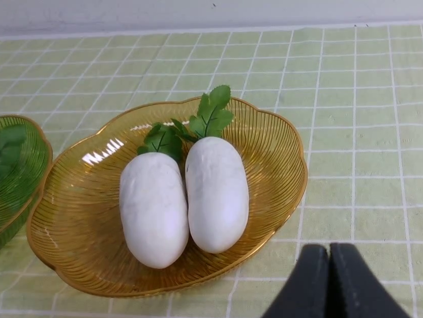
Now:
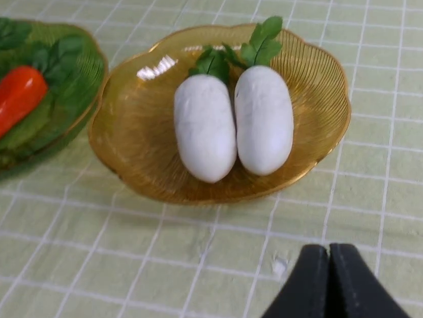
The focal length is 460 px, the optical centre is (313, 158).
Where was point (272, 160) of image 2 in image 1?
[226, 234]
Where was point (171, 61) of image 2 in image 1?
[120, 142]
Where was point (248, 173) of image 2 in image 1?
[202, 252]
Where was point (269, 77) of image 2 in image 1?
[220, 146]
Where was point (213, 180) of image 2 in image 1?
[163, 265]
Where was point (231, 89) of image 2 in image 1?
[182, 164]
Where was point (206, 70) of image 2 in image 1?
[156, 147]
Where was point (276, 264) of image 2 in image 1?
out of view
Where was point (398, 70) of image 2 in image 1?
[354, 128]
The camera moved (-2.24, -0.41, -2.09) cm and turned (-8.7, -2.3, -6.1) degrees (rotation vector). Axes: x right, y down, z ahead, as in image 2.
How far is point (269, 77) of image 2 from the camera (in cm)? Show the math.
In image 1: (220, 146)
Lens distortion: small
With the camera's turn undone = (220, 146) rotated by (8.7, 2.3, 6.1) degrees = (243, 67)
Parallax in x = 243 − 269 = -26 px
Pixels from centre = 243 − 313 = -70 px
Depth = (focal length × move right − pixels from centre × move ahead) ÷ parallax = (460 × (-2.24) − (-70) × (-2.09)) ÷ (-26) = (-1030.4 − 146.3) ÷ (-26) = -1176.7 ÷ (-26) = 45.3 cm
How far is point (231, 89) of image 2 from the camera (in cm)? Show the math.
In image 1: (182, 164)
Lens distortion: small
With the camera's turn undone = (182, 164) rotated by (8.7, 2.3, 6.1) degrees = (204, 81)
Parallax in x = 204 − 231 = -27 px
Pixels from centre = 204 − 313 = -109 px
Depth = (focal length × move right − pixels from centre × move ahead) ÷ parallax = (460 × (-2.24) − (-109) × (-2.09)) ÷ (-27) = (-1030.4 − 227.81) ÷ (-27) = -1258.21 ÷ (-27) = 46.6 cm
